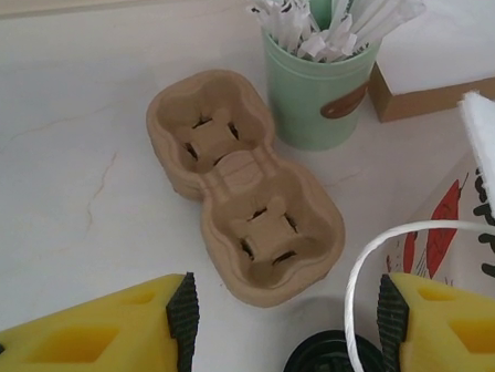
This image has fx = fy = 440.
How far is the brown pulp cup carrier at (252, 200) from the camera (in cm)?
39.1
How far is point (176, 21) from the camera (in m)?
0.58
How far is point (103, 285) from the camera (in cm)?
41.7
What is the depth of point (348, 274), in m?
0.42
